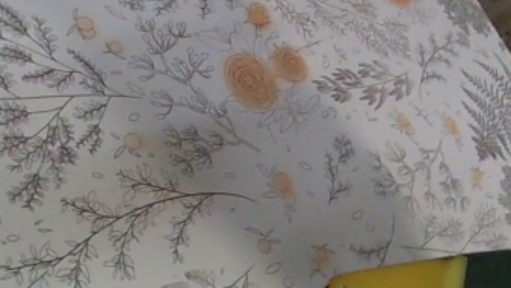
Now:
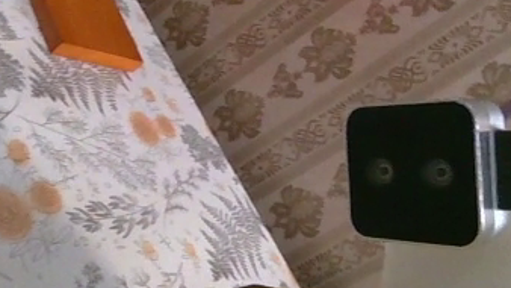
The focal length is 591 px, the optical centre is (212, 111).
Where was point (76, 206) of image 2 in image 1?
[322, 74]
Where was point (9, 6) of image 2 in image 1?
out of view
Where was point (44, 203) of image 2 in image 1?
[289, 71]
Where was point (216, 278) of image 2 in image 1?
[482, 157]
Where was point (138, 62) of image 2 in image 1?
out of view
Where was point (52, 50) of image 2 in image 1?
out of view
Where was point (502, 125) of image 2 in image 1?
moved
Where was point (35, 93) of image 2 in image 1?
out of view
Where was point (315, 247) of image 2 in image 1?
out of view
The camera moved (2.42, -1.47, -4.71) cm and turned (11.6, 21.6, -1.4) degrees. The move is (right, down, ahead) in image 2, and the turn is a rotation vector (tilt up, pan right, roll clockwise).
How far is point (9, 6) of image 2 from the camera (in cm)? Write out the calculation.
Same point in image 1: out of view, so can't triangulate
Depth by eye ≈ 52.2 cm
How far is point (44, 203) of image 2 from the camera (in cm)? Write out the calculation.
Same point in image 1: (289, 71)
Lens distortion: small
Without the rotation = (289, 71) rotated by (-11.6, -21.6, 1.4) degrees = (61, 192)
Parallax in x = 61 − 44 = 17 px
Pixels from centre = 61 − 212 = -151 px
Depth = (focal length × move right − pixels from centre × move ahead) / parallax = (591 × 2.42 − (-151) × (-4.71)) / 17 = (1430.22 − 711.21) / 17 = 719.01 / 17 = 42.3 cm
